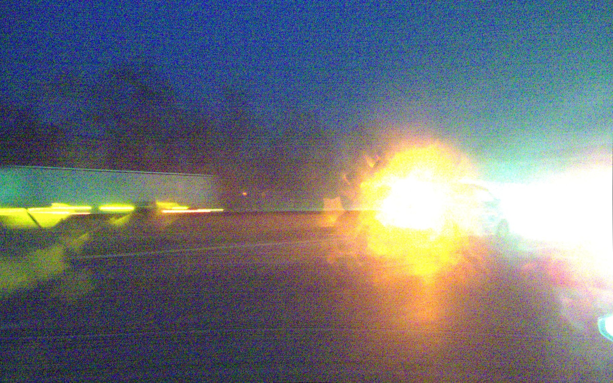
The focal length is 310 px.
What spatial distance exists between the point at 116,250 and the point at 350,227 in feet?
20.6

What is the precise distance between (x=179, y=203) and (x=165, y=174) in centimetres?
270

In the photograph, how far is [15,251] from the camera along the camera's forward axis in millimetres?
6971

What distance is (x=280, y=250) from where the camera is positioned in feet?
26.1

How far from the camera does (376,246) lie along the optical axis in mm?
8516

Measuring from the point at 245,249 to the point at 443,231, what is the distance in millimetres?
6069

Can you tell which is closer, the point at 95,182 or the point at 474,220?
the point at 474,220

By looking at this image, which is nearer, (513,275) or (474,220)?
(513,275)

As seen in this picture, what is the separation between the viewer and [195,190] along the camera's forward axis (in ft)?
94.5

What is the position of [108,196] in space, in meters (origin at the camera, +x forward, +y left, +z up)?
(25.22, 16.06, -0.18)

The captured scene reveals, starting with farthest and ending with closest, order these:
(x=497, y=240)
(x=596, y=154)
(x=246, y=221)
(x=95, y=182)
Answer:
1. (x=596, y=154)
2. (x=95, y=182)
3. (x=497, y=240)
4. (x=246, y=221)

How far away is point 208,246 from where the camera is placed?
8.44m

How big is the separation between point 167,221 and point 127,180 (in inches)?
806

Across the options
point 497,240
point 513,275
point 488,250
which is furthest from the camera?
point 497,240

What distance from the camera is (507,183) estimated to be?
42.0 meters

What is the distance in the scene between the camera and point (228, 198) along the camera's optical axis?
30.3 m

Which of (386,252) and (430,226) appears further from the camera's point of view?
(430,226)

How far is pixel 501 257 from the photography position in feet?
25.4

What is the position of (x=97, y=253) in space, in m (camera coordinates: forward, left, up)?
(7.18, 4.82, -1.32)

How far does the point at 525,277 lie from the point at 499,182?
40519 millimetres

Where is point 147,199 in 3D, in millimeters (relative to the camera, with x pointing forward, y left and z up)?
(26665, 13675, -456)

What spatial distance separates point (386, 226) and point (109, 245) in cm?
714

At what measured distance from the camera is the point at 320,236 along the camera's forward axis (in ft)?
34.1
